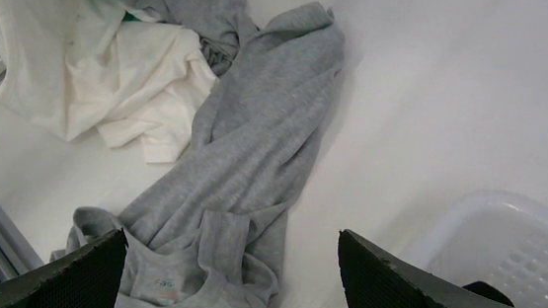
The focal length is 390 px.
Prompt: Tapping the white perforated basket at (x=494, y=237) on its left edge sends it which way, away from the centre or toward the centre of the image?
Response: away from the centre

Prompt: Suppose the image were accidentally flipped top-to-bottom. On which side of centre would the white garment at (x=86, y=67) then be, left or right?
Response: left

